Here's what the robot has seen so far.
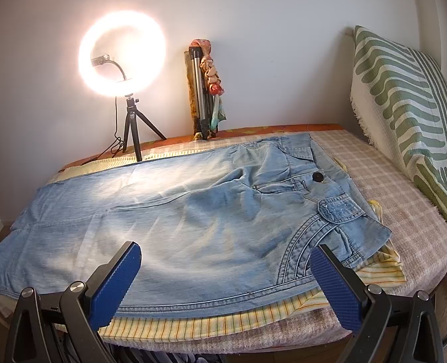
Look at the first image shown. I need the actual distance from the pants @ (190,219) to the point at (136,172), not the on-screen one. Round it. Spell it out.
Twenty-six centimetres.

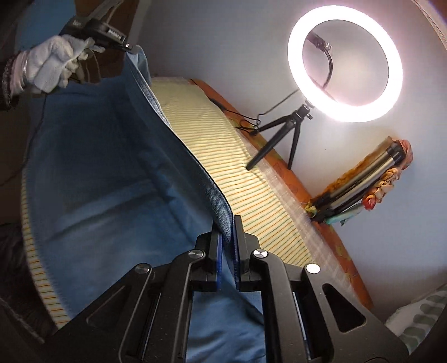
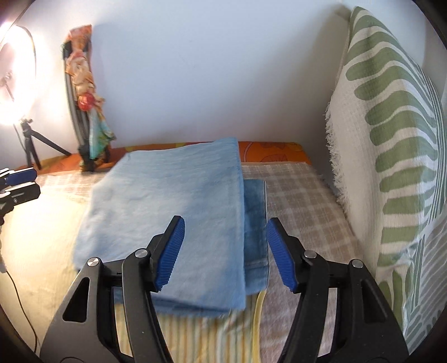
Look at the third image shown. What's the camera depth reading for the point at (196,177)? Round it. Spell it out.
Twenty-five centimetres.

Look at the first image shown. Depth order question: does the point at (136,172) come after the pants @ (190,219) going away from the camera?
Yes.

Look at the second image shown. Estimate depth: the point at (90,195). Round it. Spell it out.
Twenty centimetres.

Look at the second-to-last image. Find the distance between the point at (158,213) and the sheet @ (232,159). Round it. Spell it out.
Twenty-two centimetres.

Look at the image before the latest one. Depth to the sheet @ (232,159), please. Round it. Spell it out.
Forty centimetres.

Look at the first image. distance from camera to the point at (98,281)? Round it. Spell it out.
Seven centimetres.

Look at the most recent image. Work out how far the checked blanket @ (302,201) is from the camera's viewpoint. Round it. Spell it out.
Thirty centimetres.

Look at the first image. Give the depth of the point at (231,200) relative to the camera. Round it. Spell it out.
Thirty-seven centimetres.

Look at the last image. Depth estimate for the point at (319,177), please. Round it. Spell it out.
Thirty-five centimetres.

